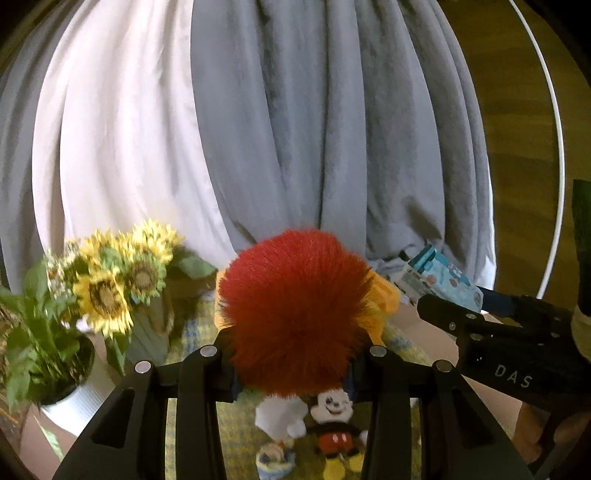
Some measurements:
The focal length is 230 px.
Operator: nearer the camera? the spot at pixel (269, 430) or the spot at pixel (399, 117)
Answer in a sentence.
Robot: For the spot at pixel (269, 430) versus the spot at pixel (399, 117), closer to the camera is the spot at pixel (269, 430).
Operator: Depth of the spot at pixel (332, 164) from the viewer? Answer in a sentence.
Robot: Looking through the camera, the spot at pixel (332, 164) is about 43.4 cm away.
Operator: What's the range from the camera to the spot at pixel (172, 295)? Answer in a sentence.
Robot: The estimated depth of the spot at pixel (172, 295) from the camera is 48.5 cm.
